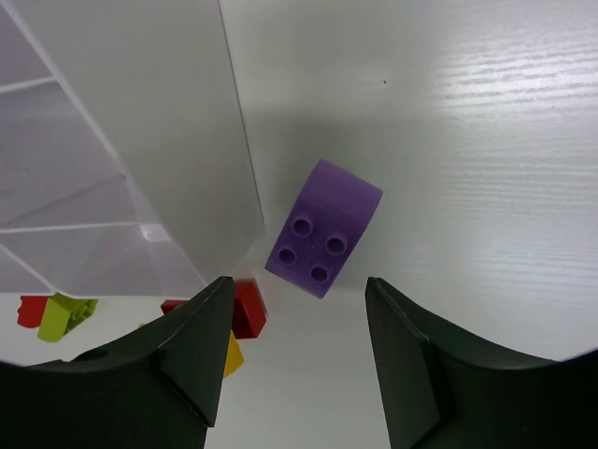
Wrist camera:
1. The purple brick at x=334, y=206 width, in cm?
3.1 cm.
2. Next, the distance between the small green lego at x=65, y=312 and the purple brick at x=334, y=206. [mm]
225 mm.
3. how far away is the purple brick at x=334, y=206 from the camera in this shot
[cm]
15.4 cm.
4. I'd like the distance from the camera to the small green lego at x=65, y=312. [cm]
26.2 cm.
